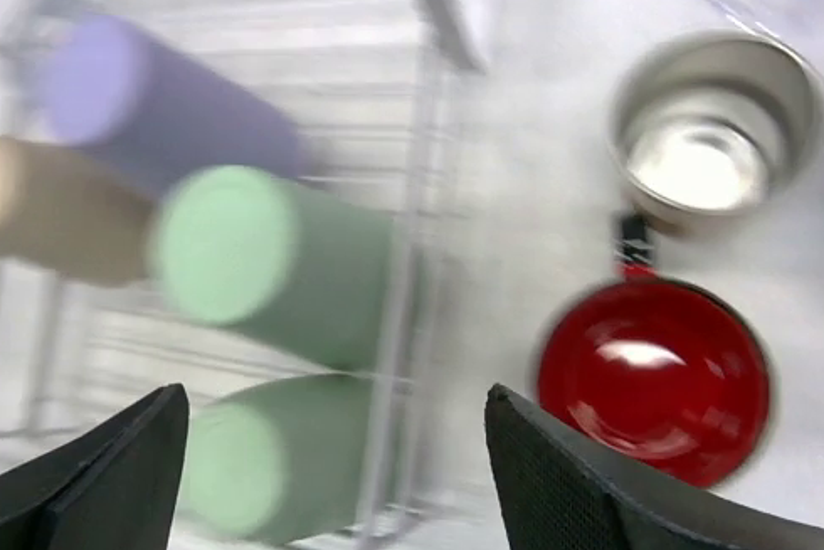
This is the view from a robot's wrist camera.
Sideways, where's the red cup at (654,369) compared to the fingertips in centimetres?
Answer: right 15.6
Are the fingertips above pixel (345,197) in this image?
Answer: no
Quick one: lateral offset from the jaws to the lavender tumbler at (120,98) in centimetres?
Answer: left 8.5
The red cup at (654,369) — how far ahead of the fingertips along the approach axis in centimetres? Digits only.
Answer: 9.6
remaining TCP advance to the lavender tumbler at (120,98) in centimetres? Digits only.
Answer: 14.5
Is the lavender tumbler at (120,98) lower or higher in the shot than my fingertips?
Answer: higher
